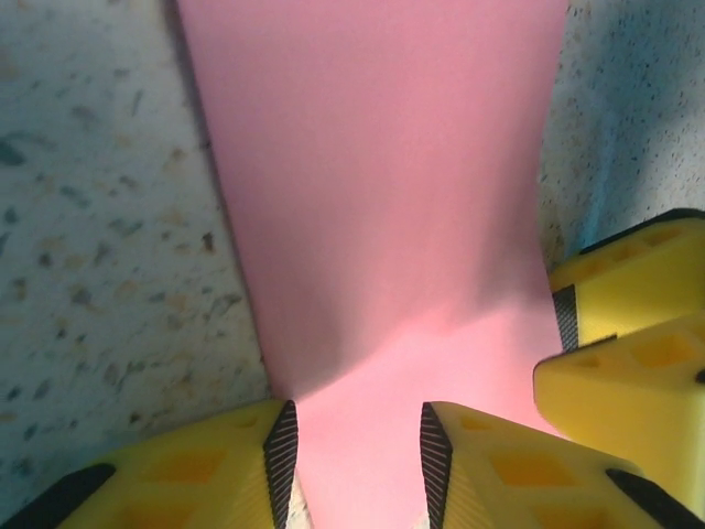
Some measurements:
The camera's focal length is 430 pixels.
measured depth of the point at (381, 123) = 9 centimeters
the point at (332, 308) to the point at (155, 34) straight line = 6 centimeters
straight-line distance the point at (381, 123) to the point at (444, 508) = 7 centimeters
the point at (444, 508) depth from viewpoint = 8 centimeters
